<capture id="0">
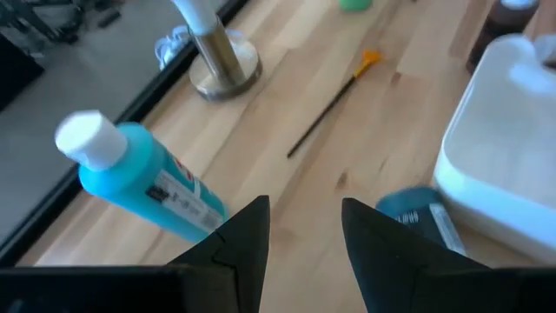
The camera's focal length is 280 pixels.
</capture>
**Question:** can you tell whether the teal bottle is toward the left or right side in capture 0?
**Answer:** left

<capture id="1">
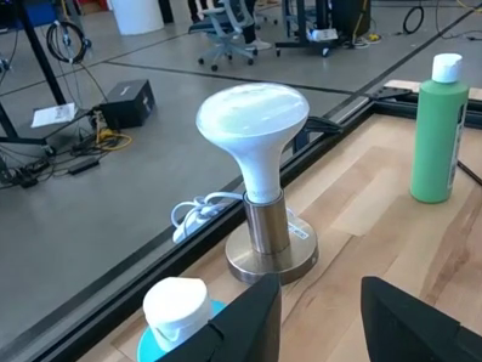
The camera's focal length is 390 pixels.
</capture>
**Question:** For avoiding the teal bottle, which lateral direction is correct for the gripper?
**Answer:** left

